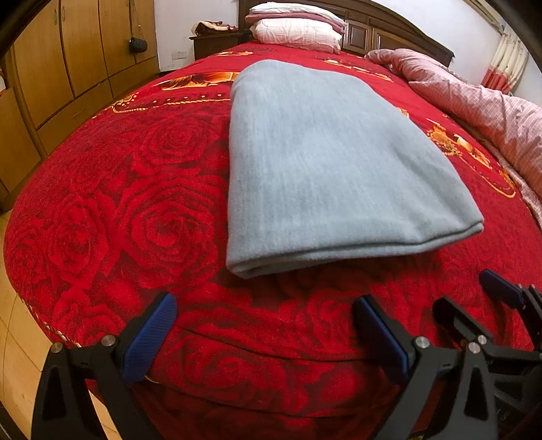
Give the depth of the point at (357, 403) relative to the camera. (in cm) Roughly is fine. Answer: About 7 centimetres.
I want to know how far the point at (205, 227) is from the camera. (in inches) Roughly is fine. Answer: About 5 inches.
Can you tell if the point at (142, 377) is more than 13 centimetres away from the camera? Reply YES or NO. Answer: NO.
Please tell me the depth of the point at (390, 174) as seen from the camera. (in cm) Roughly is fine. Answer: About 12 centimetres.
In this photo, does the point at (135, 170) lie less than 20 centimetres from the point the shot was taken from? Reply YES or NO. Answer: YES.
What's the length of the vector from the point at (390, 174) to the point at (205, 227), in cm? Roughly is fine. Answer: About 12 centimetres.
